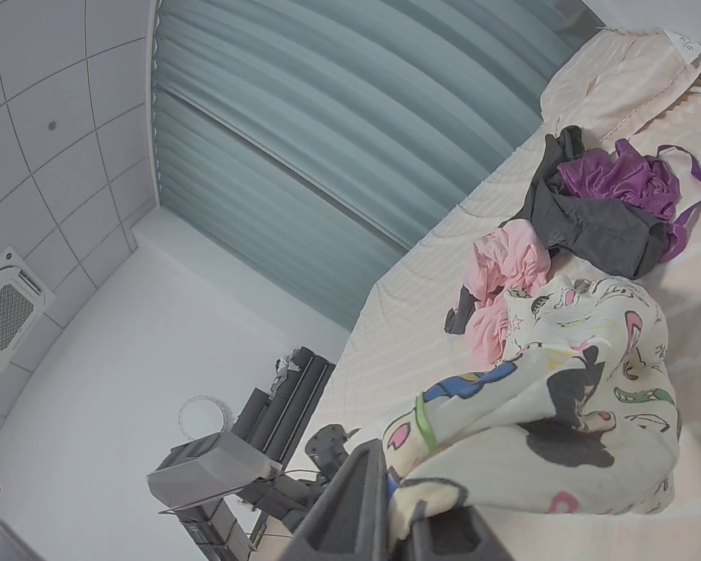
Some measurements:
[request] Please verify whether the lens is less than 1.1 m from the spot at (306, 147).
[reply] No.
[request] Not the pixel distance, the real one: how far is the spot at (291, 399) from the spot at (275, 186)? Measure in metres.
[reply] 2.03 m.
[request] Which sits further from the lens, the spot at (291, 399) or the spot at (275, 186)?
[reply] The spot at (291, 399).
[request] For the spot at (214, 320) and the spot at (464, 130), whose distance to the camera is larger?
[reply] The spot at (214, 320).
